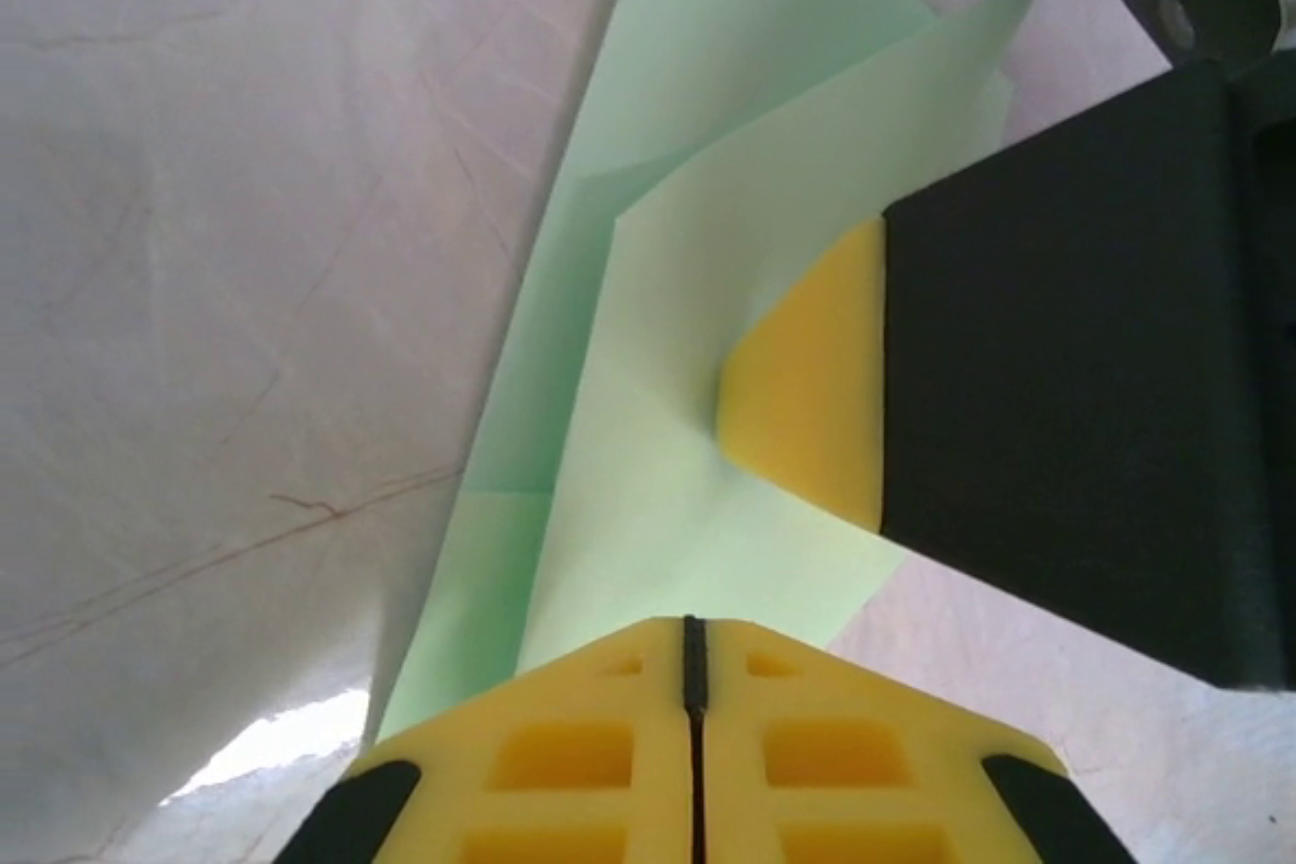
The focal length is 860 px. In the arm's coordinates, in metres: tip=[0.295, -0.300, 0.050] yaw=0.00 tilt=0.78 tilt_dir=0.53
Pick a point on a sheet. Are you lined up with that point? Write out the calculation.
Sheet: pixel (656, 472)
Spot straight below the gripper: (544, 586)
Error right in the picture ≈ 0.018 m
Error up in the picture ≈ 0.013 m
Picture right, in the arm's axes = (cos(yaw), sin(yaw)) = (cos(0.00), sin(0.00)) = (1.000, 0.000)
Picture up, in the arm's axes = (-sin(yaw), cos(yaw)) = (0.000, 1.000)
Move = error right × picture right + error up × picture up = 0.018 × (1.000, 0.000) + 0.013 × (0.000, 1.000) = (0.018, 0.013) m
Goal = tip + move = (0.295, -0.300) + (0.018, 0.013) = (0.313, -0.287) m
Distance to move = √(0.018² + 0.013²) = 0.022 m
Lined up (within 0.02 m)? 0.022 ≥ 0.02, so no
